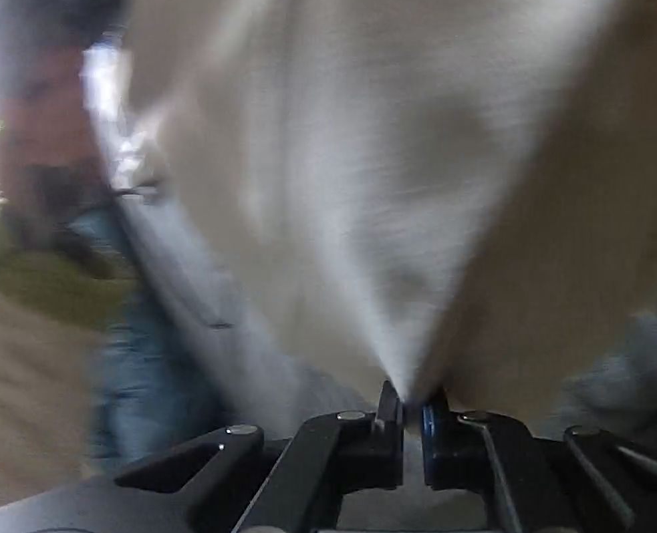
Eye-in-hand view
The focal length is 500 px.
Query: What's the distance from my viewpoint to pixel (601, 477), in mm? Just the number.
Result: 65
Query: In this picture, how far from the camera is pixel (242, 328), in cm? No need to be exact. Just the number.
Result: 82
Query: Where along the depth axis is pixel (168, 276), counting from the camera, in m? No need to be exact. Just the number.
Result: 1.11
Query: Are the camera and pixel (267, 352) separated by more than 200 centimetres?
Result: no
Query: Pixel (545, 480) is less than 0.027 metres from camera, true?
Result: no
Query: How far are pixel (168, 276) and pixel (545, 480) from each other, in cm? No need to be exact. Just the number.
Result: 112
